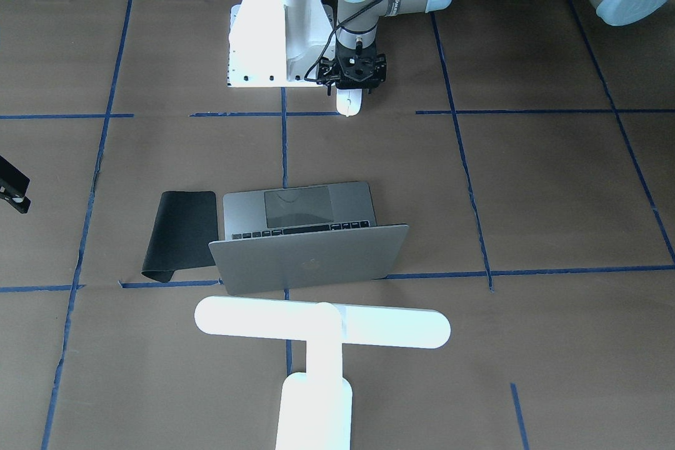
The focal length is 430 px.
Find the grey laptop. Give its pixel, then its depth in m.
(318, 237), 0.656 m
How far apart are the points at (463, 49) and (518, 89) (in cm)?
17.5
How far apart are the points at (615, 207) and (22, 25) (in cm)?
145.5
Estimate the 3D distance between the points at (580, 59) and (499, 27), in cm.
22.1
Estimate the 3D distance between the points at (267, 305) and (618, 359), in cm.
72.3
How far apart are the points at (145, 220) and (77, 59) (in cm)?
48.2
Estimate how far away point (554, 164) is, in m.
0.972
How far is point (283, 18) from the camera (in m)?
0.915
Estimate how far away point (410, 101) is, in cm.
102.6
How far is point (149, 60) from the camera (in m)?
1.043
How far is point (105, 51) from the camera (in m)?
1.056
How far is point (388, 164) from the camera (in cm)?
95.9
